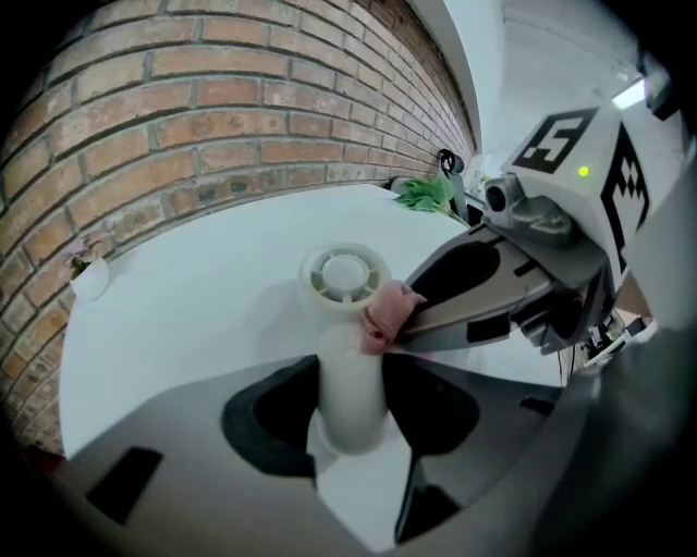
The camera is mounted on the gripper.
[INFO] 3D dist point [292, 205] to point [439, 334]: 32.6 cm
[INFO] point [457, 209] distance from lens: 86.4 cm
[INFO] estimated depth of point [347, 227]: 26.4 cm
